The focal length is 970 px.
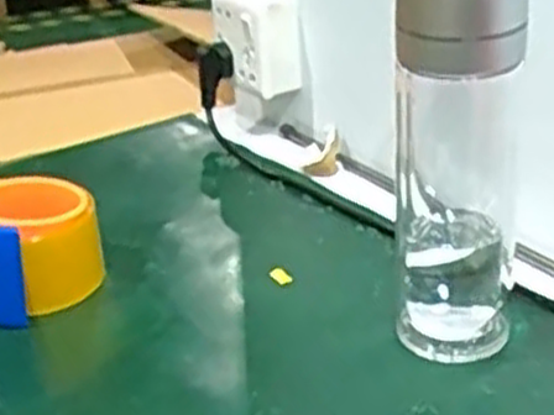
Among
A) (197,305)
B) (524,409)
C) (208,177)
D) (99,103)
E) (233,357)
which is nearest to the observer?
(524,409)

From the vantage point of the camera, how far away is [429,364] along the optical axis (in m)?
0.592

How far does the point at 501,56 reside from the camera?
50.4 cm

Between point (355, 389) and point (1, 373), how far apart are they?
0.229 m

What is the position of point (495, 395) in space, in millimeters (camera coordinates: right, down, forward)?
(125, 108, 553)

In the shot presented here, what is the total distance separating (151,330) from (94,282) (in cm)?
7.4

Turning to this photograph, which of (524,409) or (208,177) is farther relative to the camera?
(208,177)

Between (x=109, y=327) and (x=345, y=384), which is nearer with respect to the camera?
(x=345, y=384)

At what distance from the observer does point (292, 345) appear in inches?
24.09

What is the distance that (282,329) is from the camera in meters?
0.626

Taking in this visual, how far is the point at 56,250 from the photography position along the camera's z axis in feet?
2.168

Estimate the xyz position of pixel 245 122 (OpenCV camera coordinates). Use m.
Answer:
(-0.032, -0.086, 0.982)

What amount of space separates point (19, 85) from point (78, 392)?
0.579 meters

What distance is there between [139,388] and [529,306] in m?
0.255

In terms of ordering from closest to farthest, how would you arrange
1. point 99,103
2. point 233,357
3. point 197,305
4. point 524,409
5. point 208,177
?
point 524,409, point 233,357, point 197,305, point 208,177, point 99,103

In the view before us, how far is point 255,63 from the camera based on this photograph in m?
0.878

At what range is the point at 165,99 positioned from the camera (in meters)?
1.121

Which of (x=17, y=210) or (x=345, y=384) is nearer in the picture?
(x=345, y=384)

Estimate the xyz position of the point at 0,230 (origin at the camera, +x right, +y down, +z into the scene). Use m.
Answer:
(-0.179, 0.015, 0.628)

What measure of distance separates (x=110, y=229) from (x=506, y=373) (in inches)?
13.08

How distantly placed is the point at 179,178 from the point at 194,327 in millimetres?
247

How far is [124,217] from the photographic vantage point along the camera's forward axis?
2.608 ft

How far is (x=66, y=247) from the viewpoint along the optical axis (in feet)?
2.184
